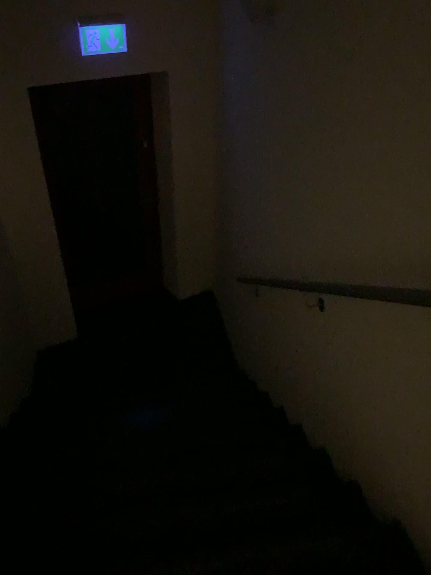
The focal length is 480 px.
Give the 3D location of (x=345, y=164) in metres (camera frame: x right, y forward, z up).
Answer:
(0.45, 1.65, 0.40)

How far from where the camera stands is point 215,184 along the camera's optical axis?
3959 mm

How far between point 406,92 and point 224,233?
2.73 meters

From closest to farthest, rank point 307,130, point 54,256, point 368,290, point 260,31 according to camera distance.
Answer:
point 368,290, point 307,130, point 260,31, point 54,256

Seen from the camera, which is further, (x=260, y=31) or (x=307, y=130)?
(x=260, y=31)

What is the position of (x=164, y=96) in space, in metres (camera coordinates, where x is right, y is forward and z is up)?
(-0.40, 3.73, 1.44)

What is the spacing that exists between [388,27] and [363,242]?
2.06 ft

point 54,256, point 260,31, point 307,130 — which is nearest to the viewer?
point 307,130

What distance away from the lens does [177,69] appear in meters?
3.58

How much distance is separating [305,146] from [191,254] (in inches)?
104

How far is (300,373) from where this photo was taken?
2.37 metres

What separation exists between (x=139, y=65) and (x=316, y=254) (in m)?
2.18

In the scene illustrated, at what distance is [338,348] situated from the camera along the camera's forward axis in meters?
1.88

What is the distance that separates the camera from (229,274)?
3.94 metres

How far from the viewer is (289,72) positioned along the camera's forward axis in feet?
6.77

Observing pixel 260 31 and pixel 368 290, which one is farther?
pixel 260 31

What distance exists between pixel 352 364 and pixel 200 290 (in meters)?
3.14

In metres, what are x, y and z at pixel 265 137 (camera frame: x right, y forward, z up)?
(0.27, 2.54, 0.76)

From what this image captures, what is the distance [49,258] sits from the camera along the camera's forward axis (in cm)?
373

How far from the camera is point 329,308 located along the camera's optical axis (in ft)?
6.42

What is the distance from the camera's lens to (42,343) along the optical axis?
12.7 feet

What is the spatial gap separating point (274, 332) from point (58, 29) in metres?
2.30
